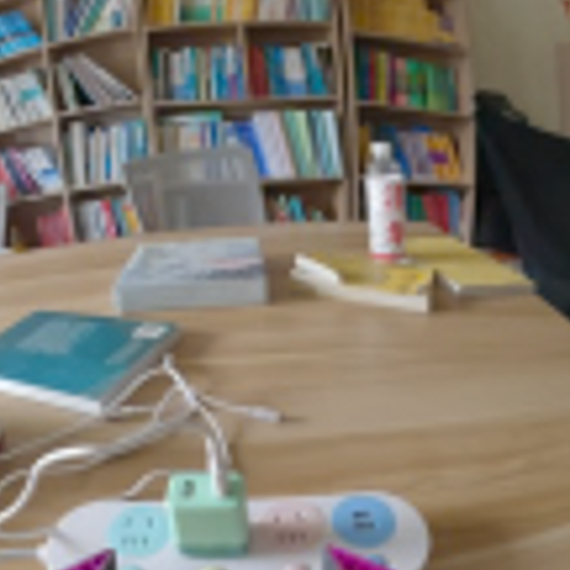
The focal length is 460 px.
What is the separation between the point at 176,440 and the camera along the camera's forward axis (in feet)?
1.208

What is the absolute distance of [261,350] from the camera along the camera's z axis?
517 millimetres

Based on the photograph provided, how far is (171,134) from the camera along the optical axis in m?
1.862

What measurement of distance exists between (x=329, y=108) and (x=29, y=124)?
129.4 cm

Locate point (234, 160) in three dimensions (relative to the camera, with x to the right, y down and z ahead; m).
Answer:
(-0.160, -0.439, 1.572)

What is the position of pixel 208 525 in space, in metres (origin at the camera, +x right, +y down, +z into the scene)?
(-0.038, 0.125, 0.216)

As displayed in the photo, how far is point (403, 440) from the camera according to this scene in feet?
1.215

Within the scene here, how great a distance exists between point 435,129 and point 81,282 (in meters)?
1.860

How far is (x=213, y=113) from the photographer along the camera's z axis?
1883mm

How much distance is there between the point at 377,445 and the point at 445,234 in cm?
71.9

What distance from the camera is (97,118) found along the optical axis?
1.807 metres

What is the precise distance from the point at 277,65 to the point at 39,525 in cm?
195.8

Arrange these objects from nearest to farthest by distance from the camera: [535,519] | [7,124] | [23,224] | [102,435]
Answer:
[535,519] → [102,435] → [7,124] → [23,224]

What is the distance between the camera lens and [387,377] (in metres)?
0.467

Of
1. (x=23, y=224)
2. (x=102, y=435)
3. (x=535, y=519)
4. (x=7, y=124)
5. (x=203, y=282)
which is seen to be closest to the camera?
(x=535, y=519)

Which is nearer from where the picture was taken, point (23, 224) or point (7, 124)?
point (7, 124)

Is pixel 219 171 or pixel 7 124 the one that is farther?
pixel 7 124

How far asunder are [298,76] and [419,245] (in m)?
1.298

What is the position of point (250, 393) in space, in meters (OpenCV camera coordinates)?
(-0.032, 0.104, 0.439)

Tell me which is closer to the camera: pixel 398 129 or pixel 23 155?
pixel 23 155

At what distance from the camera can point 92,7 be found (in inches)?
63.60

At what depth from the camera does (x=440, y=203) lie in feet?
7.014

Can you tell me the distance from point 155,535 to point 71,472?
0.131 metres
